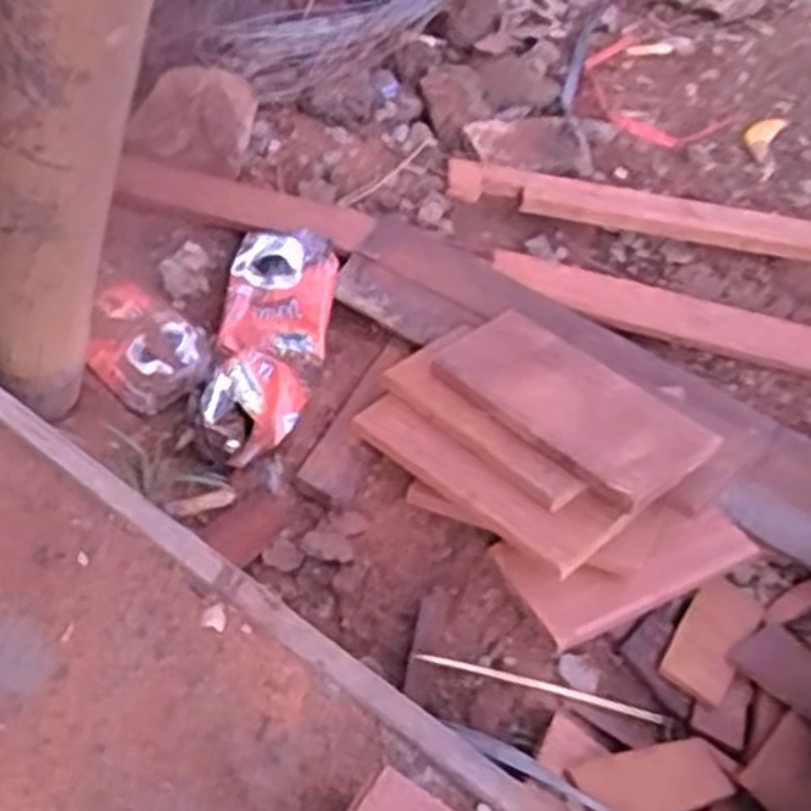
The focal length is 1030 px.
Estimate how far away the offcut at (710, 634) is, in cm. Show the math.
Endpoints: (738, 586), (685, 691)
Physical size ≈ 6.1 cm
Size in pixels = √((738 - 685)² + (691 - 586)²) = 118 px
Depth = focal length · physical size / size in pixels = 1030 · 6.1 / 118 = 53.2 cm
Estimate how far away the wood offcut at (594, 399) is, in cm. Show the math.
Endpoints: (455, 340), (681, 481)
Physical size ≈ 14.1 cm
Size in pixels = √((681 - 455)² + (481 - 340)²) = 266 px
Depth = focal length · physical size / size in pixels = 1030 · 14.1 / 266 = 54.6 cm
